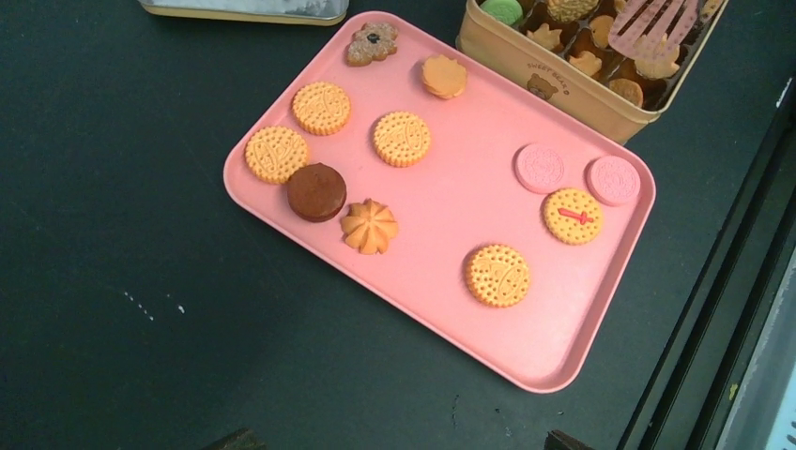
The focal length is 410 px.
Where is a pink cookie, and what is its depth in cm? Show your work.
Location: (612, 177)
Opposite edges: (602, 158), (624, 203)
Size in pixels = sqrt((624 - 602)^2 + (203 - 158)^2) = 50 px
Physical size: about 4.3 cm
Distance = focal length * physical size / size in pixels = 410 * 4.3 / 50 = 35.3 cm
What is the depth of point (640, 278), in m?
0.327
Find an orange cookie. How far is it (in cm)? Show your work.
Location: (322, 103)
Opposite edges: (298, 120), (347, 95)
Size in pixels = sqrt((347 - 298)^2 + (120 - 95)^2) = 55 px
Physical size: about 4.6 cm
Distance = focal length * physical size / size in pixels = 410 * 4.6 / 55 = 34.3 cm
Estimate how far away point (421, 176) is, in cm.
33.4
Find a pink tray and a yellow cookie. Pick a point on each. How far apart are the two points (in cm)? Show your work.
Pink tray: at (457, 199), depth: about 33.1 cm
Yellow cookie: at (573, 211), depth: about 33.0 cm
Difference across the image: about 9.4 cm
Depth difference = 33.1 - 33.0 = 0.1 cm
Straight-line distance = sqrt(difference across the image^2 + depth difference^2) = sqrt(9.4^2 + 0.1^2) = 9.4 cm
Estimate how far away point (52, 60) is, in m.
0.339
